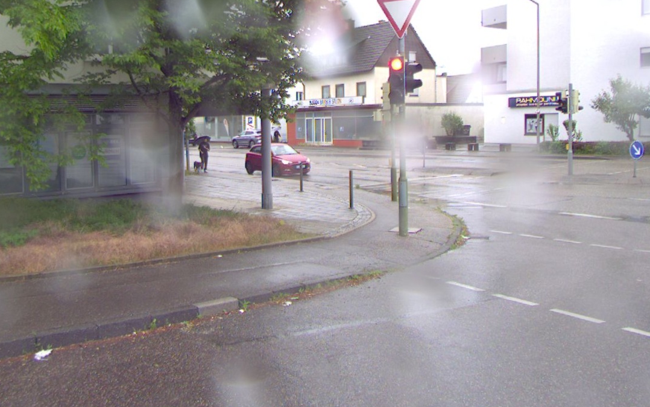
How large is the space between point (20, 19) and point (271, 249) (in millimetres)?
4352

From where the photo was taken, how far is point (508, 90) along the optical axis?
4199 centimetres

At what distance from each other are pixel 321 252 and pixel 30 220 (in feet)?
13.3

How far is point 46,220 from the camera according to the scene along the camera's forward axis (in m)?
7.66

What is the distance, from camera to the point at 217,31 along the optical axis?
972 cm

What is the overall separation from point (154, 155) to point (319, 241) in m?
5.34

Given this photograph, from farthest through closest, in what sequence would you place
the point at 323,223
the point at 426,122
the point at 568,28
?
1. the point at 426,122
2. the point at 568,28
3. the point at 323,223

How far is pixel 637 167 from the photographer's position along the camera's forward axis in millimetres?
25280

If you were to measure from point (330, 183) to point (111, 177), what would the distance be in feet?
33.1

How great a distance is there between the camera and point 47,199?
1021cm

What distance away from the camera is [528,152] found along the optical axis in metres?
33.9

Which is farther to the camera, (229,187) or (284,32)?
(229,187)

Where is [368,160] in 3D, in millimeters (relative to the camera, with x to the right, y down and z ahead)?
(2297, -2269, 32965)

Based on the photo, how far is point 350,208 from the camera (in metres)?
14.3

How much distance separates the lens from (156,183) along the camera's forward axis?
13.0 metres

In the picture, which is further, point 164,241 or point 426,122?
point 426,122

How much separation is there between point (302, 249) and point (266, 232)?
773 mm

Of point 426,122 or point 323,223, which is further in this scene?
point 426,122

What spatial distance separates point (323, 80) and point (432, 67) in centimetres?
987

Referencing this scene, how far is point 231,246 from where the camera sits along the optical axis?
8.17 meters

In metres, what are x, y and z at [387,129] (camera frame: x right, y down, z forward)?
(4.56, -5.31, 45.03)

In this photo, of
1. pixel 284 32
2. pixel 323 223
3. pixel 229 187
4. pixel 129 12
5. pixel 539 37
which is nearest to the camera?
pixel 129 12

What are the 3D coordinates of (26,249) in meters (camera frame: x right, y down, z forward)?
(-3.35, 0.52, 6.34)
